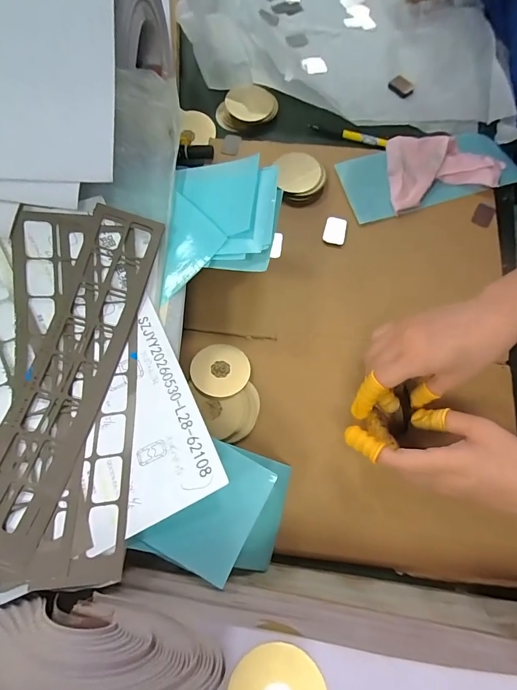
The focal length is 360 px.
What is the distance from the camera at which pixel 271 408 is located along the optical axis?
373 mm

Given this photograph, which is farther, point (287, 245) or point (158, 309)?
point (287, 245)

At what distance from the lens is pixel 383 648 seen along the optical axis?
0.756 feet

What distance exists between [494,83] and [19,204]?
597 millimetres

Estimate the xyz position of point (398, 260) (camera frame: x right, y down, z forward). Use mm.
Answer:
(165, -99, 429)

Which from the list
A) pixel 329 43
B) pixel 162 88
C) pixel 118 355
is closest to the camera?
pixel 118 355

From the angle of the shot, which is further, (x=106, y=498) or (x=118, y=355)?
(x=118, y=355)

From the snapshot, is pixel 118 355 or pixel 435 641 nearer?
pixel 435 641

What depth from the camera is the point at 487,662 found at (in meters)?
0.233

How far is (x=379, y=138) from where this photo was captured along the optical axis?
48.5 cm

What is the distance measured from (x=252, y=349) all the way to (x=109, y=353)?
0.474 ft

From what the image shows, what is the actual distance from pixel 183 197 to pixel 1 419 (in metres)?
0.263

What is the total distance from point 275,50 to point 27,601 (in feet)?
2.226

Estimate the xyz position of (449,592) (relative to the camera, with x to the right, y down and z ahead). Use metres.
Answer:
(0.170, 0.220, 0.324)

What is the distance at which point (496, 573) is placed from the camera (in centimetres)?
32.6

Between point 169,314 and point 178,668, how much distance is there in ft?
0.824

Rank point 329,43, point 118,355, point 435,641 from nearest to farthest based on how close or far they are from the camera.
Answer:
point 435,641 < point 118,355 < point 329,43

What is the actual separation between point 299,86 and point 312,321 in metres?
0.313

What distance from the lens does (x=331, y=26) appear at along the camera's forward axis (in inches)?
21.77

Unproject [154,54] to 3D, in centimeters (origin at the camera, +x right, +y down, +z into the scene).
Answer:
(-11.9, -33.3, 41.8)

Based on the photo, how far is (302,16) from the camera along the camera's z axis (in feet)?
1.822

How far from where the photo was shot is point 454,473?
28.1cm

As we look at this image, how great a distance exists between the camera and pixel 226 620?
23.9 cm
